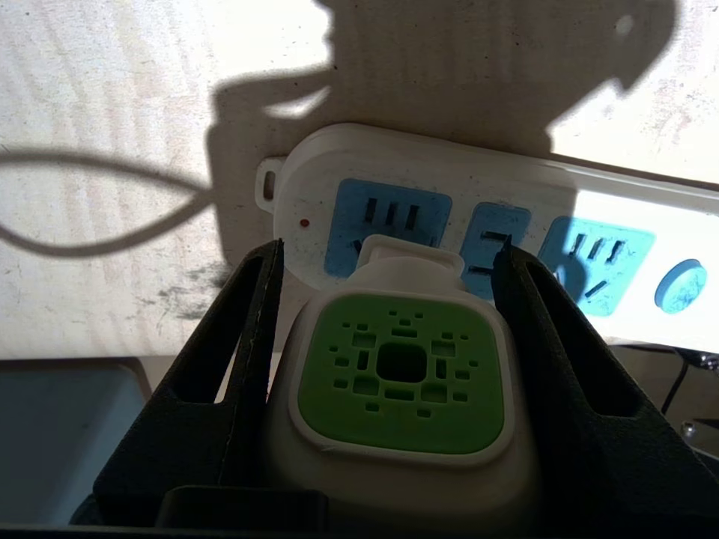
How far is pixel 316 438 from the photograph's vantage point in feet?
0.248

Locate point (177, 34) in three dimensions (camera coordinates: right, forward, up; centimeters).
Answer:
(-5.7, 15.0, 7.3)

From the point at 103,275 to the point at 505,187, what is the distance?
0.523ft

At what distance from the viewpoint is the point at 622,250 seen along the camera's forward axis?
0.160m

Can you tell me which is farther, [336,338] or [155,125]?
[155,125]

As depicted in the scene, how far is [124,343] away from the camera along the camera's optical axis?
8.60 inches

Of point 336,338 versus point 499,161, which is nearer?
point 336,338

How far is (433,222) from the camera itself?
0.502 ft

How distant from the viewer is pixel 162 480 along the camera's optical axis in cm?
6.4

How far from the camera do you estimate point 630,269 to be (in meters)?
0.164

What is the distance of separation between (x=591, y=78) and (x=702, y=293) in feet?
0.268

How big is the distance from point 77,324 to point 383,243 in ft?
0.508

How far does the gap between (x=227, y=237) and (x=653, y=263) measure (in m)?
0.151

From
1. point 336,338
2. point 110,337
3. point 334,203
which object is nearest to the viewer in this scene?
point 336,338

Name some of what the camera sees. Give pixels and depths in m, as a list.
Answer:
- long white plastic power strip (540, 231): 0.156 m

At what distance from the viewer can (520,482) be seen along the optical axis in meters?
0.075

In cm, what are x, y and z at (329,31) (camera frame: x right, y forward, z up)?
(-0.9, 15.1, 7.3)

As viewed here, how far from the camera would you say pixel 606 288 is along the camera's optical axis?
16.7cm
